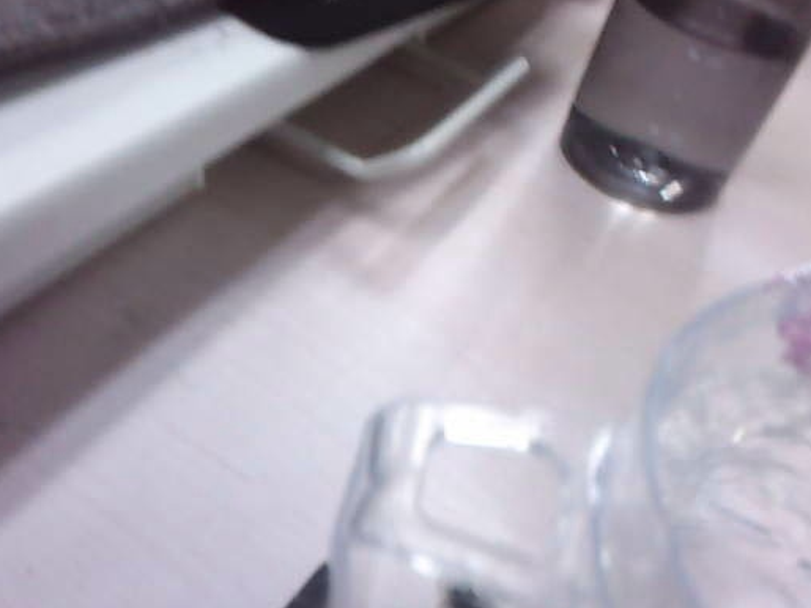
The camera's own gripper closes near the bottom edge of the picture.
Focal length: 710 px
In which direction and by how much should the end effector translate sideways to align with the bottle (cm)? The side offset from the fingertips to the bottle works out to 8.9 cm to the right.
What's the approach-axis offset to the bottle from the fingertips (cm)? Ignoring sideways offset, the bottle is ahead of the fingertips along the approach axis by 18.8 cm.
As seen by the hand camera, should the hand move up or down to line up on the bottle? For the jaws to point directly at the bottle, the camera frame direction is up.
